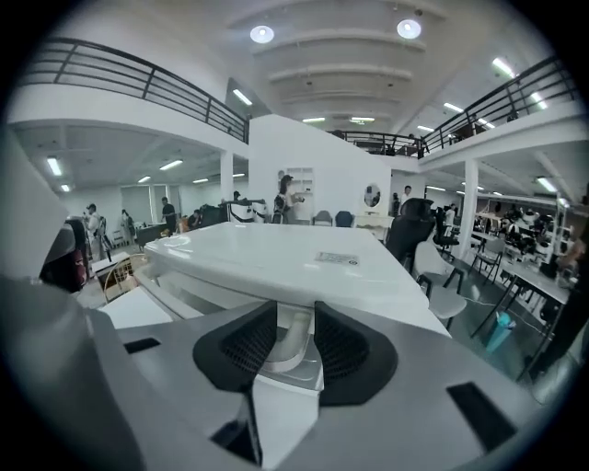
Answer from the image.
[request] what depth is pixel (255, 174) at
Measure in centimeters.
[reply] 350.4
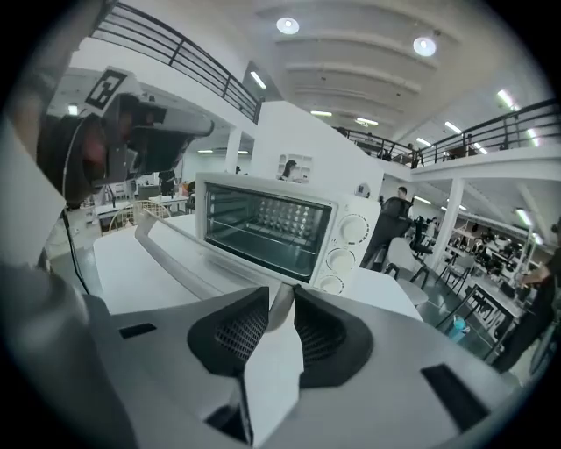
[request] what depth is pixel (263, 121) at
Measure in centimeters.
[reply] 331.2
